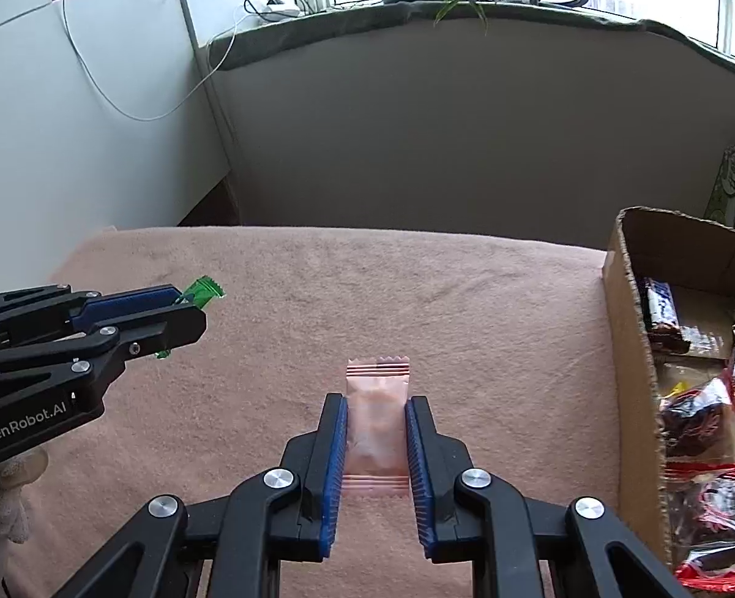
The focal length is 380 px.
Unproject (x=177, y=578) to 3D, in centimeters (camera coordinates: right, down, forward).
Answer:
(-3.8, 5.4, 5.2)

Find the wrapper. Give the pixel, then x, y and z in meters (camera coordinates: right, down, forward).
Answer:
[204, 290], at (-0.081, -0.005, 0.176)

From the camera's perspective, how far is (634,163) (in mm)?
573

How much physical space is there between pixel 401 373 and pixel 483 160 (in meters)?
0.652

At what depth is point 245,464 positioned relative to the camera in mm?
196

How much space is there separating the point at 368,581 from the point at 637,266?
0.934 feet

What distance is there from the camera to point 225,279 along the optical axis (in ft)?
1.046

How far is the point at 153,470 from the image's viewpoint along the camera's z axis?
19.5cm

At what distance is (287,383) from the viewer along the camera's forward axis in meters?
0.234

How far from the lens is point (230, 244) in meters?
0.356

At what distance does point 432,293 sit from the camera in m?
0.273

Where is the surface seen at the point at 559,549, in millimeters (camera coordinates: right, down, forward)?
(41, 53, 60)

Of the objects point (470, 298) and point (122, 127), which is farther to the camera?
point (122, 127)

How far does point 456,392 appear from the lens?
21.4 centimetres

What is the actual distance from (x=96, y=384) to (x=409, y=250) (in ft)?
0.831

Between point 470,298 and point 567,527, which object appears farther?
point 470,298

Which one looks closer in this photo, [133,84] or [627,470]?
[627,470]

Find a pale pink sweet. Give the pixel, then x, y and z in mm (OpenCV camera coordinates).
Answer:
(377, 426), at (3, 42, 119)

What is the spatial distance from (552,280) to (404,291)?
11.6 centimetres
